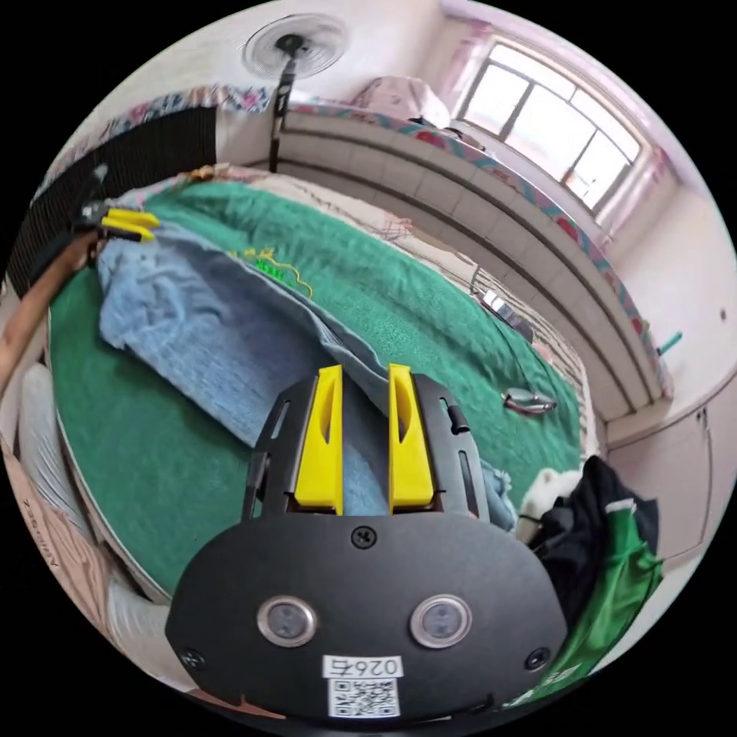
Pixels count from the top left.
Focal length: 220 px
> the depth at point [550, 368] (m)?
0.44m
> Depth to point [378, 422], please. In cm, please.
27cm
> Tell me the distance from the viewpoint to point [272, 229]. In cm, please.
40cm
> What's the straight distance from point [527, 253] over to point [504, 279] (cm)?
21cm
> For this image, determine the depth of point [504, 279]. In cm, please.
105cm
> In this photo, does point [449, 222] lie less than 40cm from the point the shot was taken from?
No
